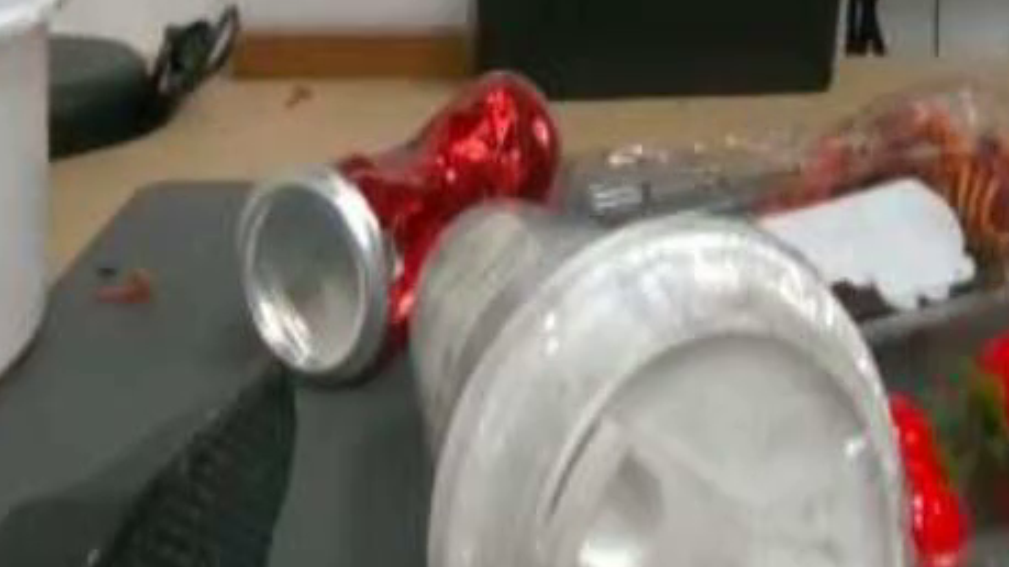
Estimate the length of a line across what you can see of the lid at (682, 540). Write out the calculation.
Real size ~ 8.9 cm
Opposite edges: (427, 540), (906, 540)
Size in pixels = 906 - 427 = 479 px
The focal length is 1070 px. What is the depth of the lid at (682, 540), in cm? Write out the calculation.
Distance = focal length * real size / size in pixels = 1070 * 8.9 / 479 = 19.9 cm
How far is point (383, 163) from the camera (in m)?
0.406
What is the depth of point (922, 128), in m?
0.439
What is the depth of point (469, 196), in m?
0.409
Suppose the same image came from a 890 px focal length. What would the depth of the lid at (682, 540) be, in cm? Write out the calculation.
Distance = focal length * real size / size in pixels = 890 * 8.9 / 479 = 16.5 cm
